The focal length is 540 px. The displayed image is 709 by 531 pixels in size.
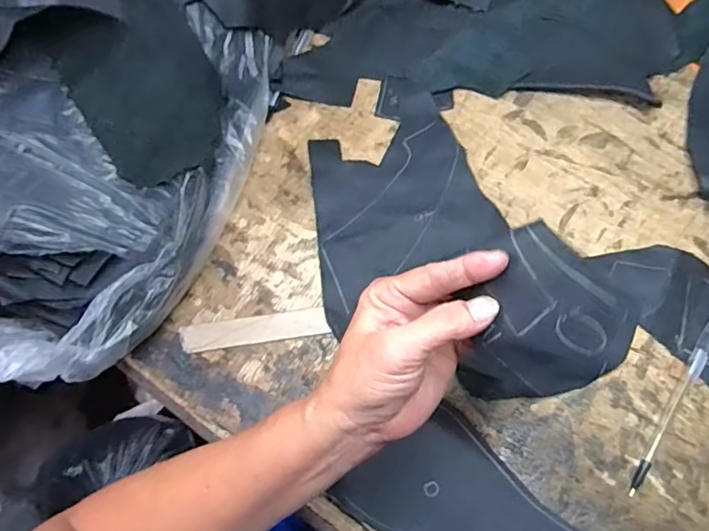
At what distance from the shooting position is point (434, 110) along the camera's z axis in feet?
1.703

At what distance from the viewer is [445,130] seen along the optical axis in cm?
51.0

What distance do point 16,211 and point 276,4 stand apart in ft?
0.923

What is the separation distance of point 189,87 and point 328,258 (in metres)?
0.175

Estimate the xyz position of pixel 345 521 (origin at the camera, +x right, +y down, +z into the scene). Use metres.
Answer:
(-0.006, 0.195, 0.394)

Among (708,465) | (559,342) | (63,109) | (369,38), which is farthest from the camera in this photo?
(369,38)

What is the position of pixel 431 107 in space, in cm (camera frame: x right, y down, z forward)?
(7.6, -14.9, 52.0)

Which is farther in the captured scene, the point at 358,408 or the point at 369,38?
the point at 369,38

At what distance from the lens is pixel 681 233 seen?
451 mm

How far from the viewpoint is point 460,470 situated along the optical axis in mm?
394

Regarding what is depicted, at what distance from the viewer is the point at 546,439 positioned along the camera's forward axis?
39.5cm

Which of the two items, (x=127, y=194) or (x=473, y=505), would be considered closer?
(x=473, y=505)

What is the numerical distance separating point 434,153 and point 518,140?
8.1 centimetres

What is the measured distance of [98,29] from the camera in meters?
0.439

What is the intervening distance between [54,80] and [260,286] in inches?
8.56

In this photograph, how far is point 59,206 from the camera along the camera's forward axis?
0.405 m

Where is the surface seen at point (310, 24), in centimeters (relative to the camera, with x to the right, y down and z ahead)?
(-3.9, -23.1, 55.1)

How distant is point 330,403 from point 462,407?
0.173m

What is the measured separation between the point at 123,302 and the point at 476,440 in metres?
0.282

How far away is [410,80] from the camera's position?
52.9cm

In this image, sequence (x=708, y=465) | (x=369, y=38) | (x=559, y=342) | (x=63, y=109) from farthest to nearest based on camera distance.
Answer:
(x=369, y=38) > (x=63, y=109) > (x=708, y=465) > (x=559, y=342)

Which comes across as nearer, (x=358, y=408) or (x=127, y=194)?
(x=358, y=408)

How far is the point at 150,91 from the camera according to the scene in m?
0.442
